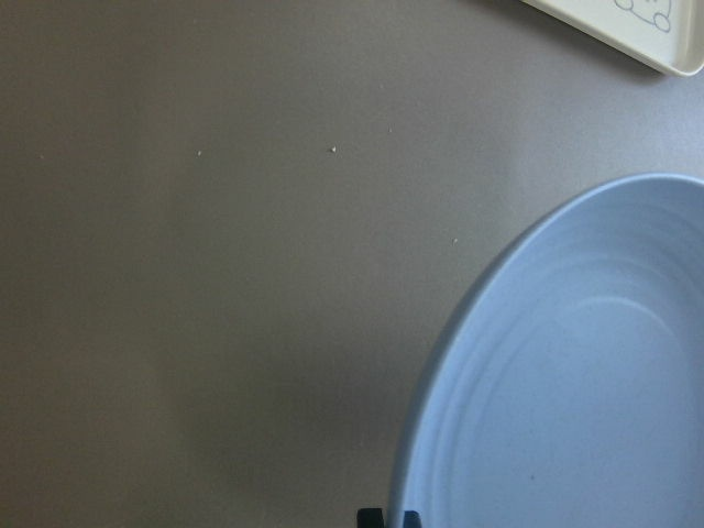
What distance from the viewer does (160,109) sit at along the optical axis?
225mm

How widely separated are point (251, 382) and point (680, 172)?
0.340 metres

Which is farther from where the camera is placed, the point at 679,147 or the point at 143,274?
the point at 679,147

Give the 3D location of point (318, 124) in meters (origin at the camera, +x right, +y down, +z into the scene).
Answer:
(-0.017, -0.071, 0.256)

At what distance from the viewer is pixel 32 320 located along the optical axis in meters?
0.204

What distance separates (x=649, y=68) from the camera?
0.361 meters

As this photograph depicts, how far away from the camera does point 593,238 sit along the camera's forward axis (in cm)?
19.5

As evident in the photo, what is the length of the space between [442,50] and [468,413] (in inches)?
8.00

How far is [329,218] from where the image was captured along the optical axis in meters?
0.258

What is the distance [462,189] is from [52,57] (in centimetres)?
20.8

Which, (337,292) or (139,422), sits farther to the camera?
(337,292)

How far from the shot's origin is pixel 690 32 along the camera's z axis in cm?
37.7

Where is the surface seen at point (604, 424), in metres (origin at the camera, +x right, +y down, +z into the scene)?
(0.104, 0.065, 0.211)

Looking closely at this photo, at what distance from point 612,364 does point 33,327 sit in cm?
23.6

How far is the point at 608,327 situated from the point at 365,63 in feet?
0.570

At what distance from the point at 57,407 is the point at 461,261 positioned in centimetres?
20.9

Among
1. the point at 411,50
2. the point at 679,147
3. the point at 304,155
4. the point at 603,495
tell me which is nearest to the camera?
the point at 603,495

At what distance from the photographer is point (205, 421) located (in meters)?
0.232

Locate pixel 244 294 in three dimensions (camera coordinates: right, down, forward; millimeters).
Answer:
(-51, 13, 240)

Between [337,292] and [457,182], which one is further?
[457,182]

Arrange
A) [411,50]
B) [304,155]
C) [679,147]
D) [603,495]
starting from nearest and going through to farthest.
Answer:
[603,495] → [304,155] → [411,50] → [679,147]

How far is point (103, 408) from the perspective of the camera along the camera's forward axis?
0.214m

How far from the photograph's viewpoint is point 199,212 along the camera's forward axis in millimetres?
232
